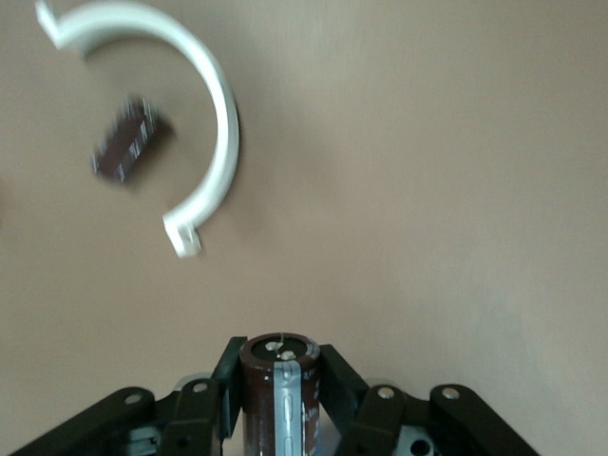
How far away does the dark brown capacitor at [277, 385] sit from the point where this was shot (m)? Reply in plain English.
The estimated depth of the dark brown capacitor at [277, 385] from the camera is 0.126 m.
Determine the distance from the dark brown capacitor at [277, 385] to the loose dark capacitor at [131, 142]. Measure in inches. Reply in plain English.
The direct distance between the dark brown capacitor at [277, 385] and the loose dark capacitor at [131, 142] works out to 8.6 in.
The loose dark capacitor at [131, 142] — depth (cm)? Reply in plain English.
The distance from the camera to the loose dark capacitor at [131, 142] is 26.7 cm.
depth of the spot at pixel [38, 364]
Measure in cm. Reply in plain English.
From the lens, the spot at pixel [38, 364] is about 34.7 cm away.
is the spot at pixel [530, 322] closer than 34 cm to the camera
yes
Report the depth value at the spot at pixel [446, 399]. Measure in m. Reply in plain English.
In this image, the depth of the spot at pixel [446, 399] is roughly 0.108 m.
